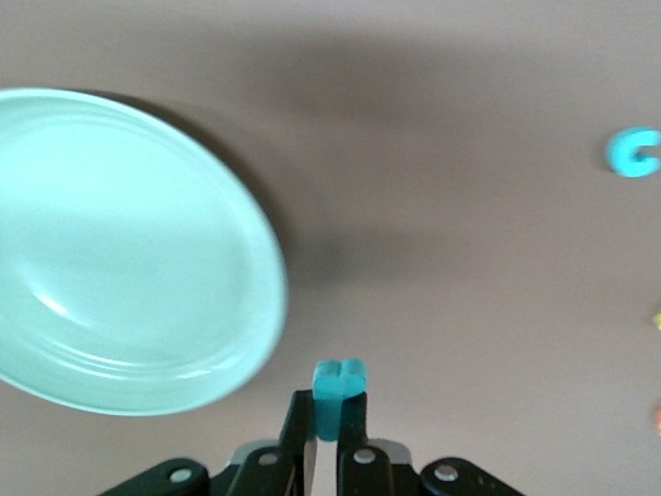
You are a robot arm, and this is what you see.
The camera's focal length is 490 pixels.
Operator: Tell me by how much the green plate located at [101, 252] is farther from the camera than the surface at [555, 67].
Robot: about 2.2 in
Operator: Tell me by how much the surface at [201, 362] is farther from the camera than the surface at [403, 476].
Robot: about 7.3 in
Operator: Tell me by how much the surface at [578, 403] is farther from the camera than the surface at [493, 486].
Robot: about 8.8 in
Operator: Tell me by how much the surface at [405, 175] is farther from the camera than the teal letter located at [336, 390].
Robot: about 3.7 in
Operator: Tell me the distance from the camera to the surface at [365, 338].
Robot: about 12.0 in
